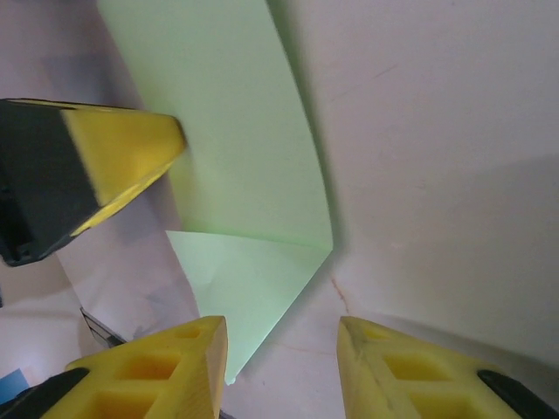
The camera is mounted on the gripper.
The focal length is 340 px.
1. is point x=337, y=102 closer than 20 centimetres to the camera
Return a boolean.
True
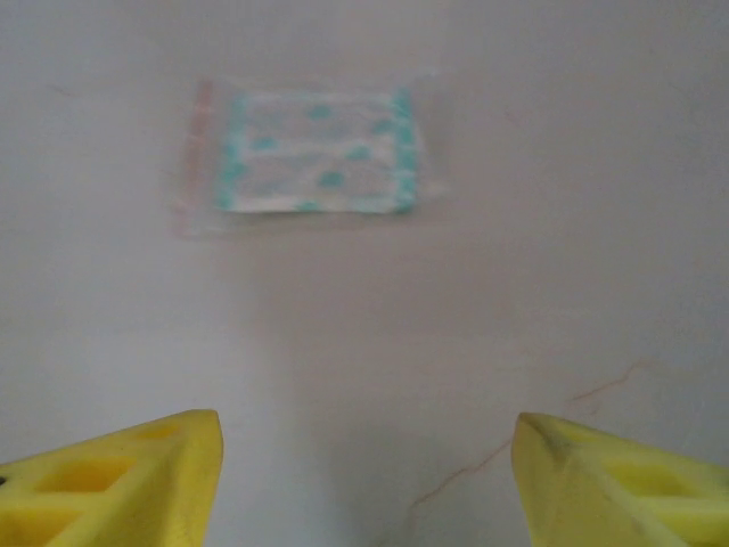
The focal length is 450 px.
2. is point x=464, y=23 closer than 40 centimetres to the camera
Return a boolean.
True
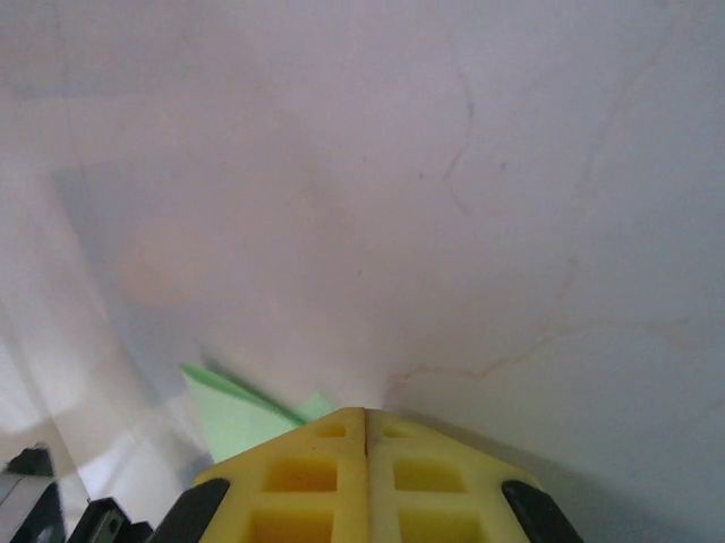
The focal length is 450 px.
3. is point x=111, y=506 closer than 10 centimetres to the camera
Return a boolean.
False
